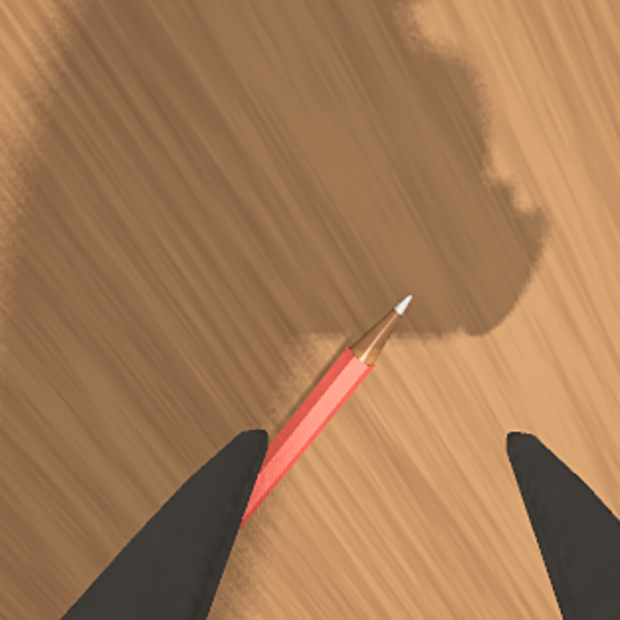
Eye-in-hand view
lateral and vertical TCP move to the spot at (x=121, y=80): 3 in to the left and 3 in up
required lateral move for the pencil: Left
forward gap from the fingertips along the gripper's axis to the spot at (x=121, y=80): 2 in
